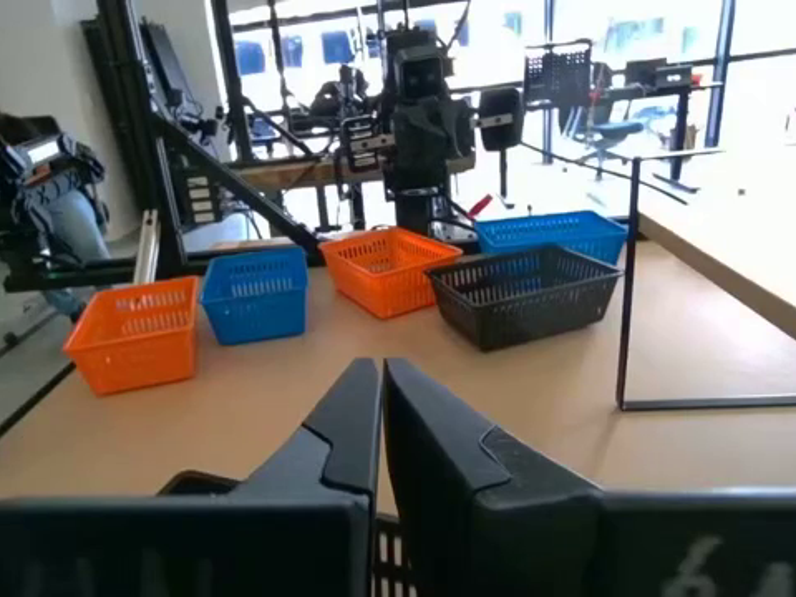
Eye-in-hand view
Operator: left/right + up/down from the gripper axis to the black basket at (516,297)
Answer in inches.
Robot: Right: 5.6in / down: 4.2in.
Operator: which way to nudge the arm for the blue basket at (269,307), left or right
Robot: Left.
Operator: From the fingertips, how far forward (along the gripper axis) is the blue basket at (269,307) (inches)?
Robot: 16.3in.
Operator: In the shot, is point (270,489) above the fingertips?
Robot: No.
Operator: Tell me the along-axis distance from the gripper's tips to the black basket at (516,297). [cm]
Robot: 34.7cm.
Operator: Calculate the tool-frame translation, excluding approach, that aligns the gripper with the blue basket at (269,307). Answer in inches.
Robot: Left: 3.2in / down: 5.6in.
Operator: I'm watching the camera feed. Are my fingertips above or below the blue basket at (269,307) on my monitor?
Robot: Below.
